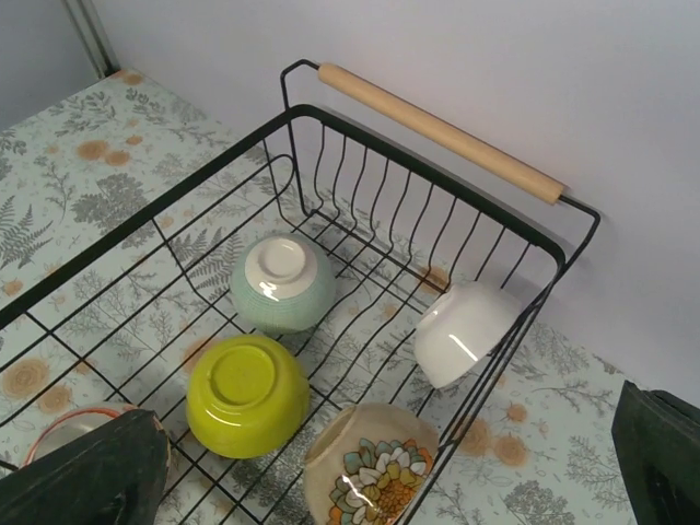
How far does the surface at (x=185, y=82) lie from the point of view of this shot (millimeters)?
around 689 mm

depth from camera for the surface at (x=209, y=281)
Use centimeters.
around 54.7 cm

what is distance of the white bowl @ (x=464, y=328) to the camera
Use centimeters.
around 38.6 cm

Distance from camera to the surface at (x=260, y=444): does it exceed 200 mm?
yes

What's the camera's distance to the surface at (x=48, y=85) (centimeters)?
around 74.7 cm

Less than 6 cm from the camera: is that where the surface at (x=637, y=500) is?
no

